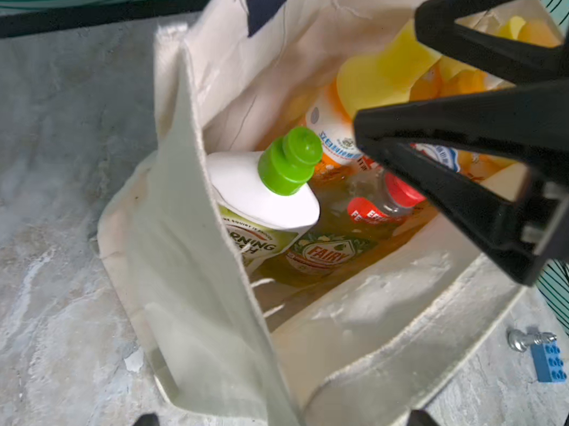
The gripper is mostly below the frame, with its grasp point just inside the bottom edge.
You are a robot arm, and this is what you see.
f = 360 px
What move in the plane at right angles to the fingers makes the tool tip face the orange bottles at (331, 123) head-on? 35 millimeters right, 27 millimeters up.
